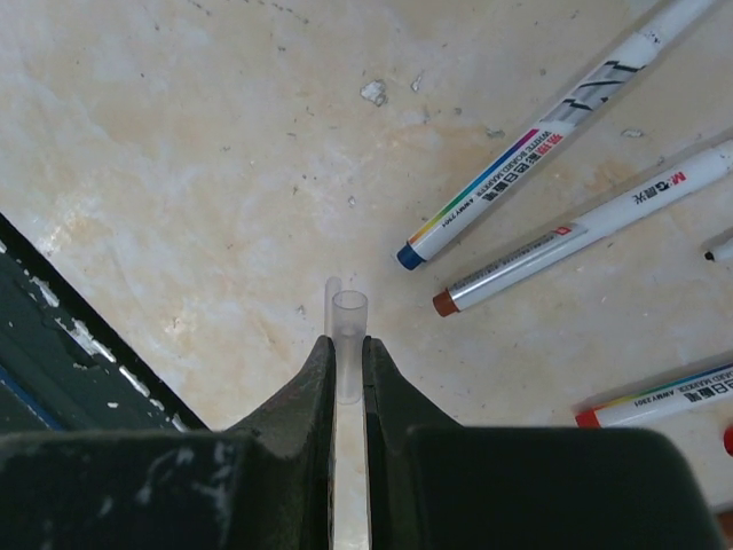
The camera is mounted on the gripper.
1. The surface at (101, 401) is it farther from camera than the surface at (692, 411)?
[1] Yes
[2] No
1
2. Estimate the camera's range to the surface at (346, 342).
[1] 14.6 cm
[2] 32.0 cm
1
3. Who's farther from the camera here, the surface at (62, 390) or the surface at (420, 261)?
[1] the surface at (62, 390)
[2] the surface at (420, 261)
1
4. Tell me the distance between the camera and the surface at (68, 340).
[1] 97.0 cm
[2] 203.1 cm
[3] 46.3 cm
[4] 22.1 cm
4
